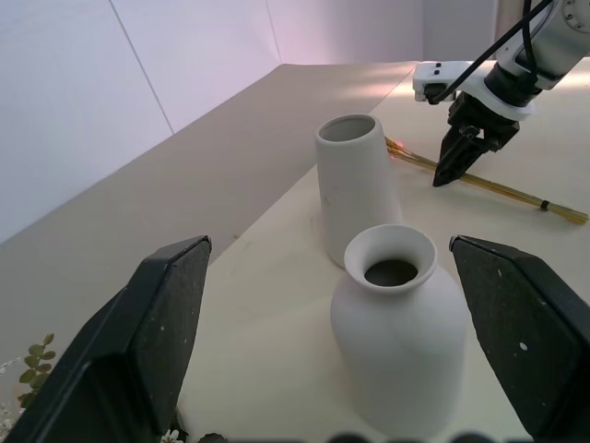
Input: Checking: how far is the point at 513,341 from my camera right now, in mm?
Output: 74 millimetres
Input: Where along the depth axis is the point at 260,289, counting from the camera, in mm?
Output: 373 millimetres
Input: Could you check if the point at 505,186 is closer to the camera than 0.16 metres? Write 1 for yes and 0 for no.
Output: 0
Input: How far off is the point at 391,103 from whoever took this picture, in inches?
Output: 25 inches
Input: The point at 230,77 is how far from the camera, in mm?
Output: 845 millimetres
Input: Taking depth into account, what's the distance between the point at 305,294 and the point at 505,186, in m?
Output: 0.25 metres
